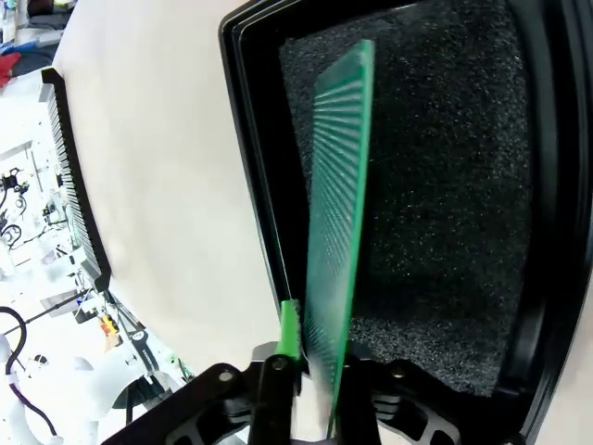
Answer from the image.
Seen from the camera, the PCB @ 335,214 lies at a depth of 4 inches.
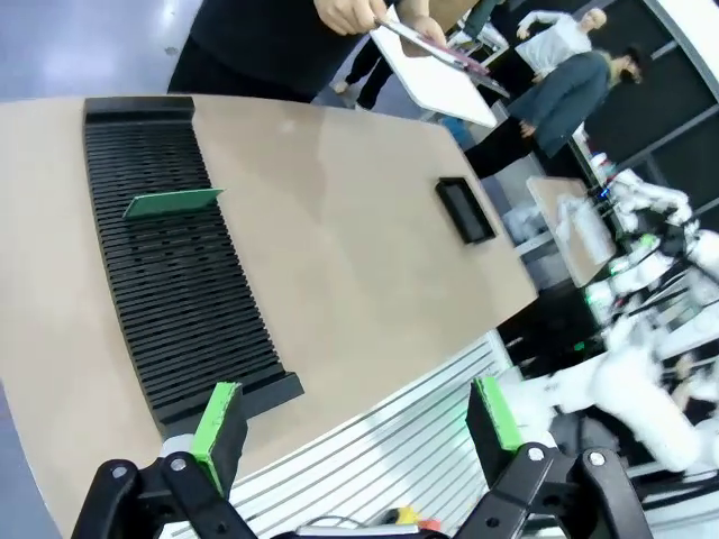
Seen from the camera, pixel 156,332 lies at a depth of 17 inches.
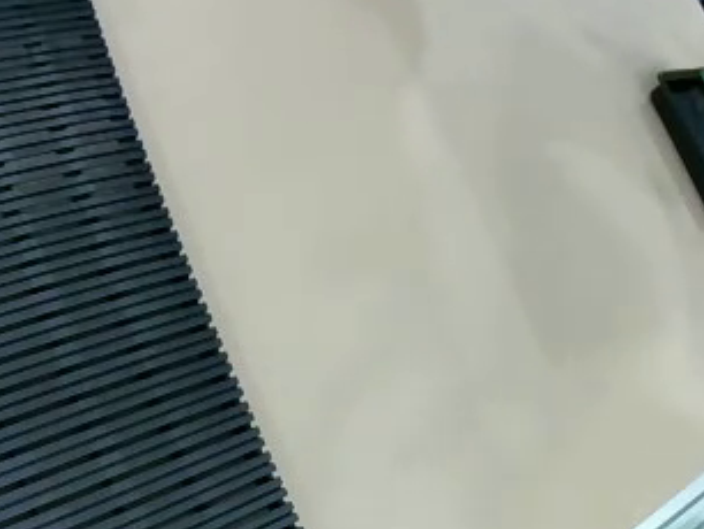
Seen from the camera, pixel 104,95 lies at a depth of 20 inches.
